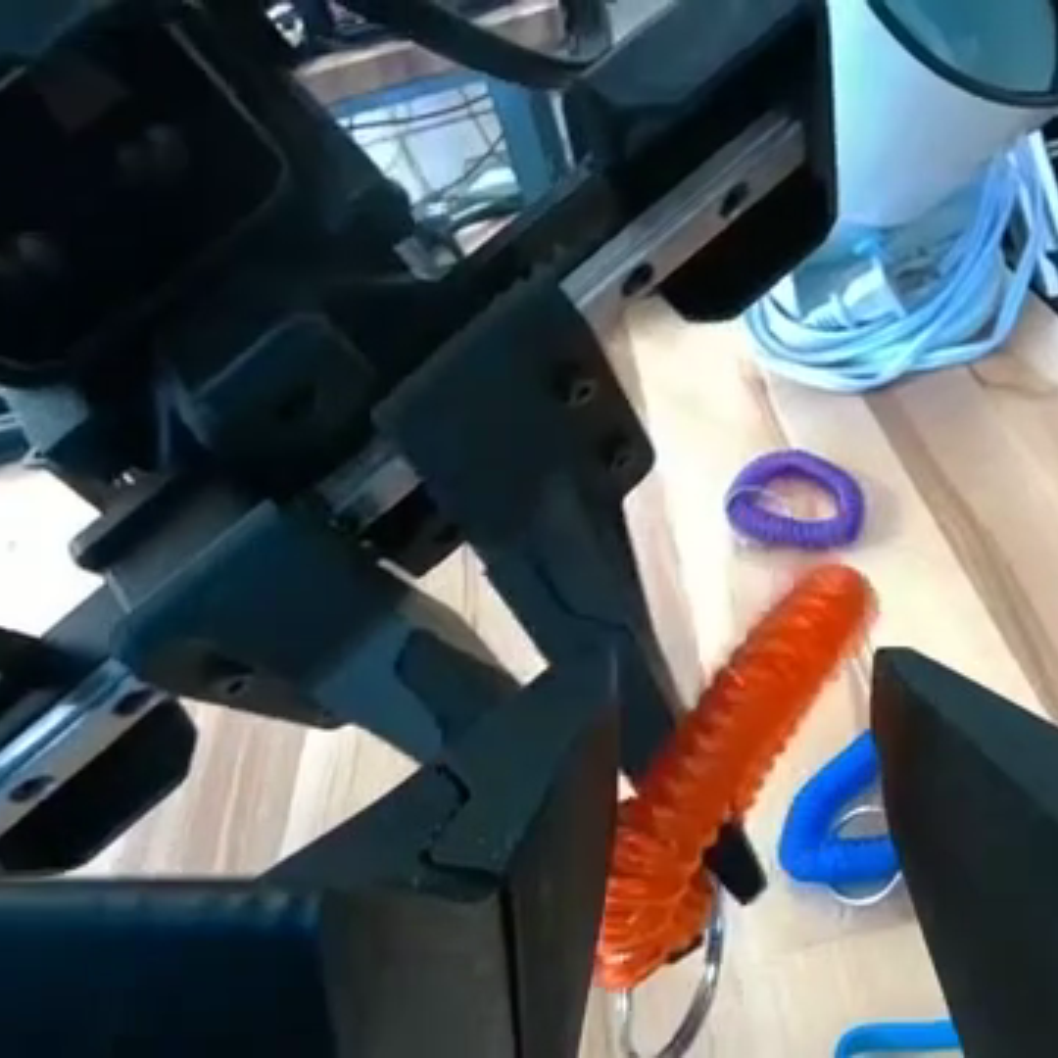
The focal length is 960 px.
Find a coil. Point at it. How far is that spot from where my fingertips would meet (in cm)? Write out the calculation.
Where the fingertips would meet: at (747, 703), depth ≈ 11.0 cm
Coil: at (742, 750), depth ≈ 11.4 cm
Ahead = object depth − fingertip depth = 11.4 − 11.0 = 0.4 cm
Right of the fingertips ≈ 0.0 cm
Down from the fingertips ≈ 0.7 cm
Straight-line distance = √(ahead² + right² + down²) = √(0.4² + 0.0² + 0.7²) = 0.8 cm
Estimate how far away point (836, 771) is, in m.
0.249
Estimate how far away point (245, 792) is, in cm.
29.8
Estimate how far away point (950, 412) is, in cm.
37.4
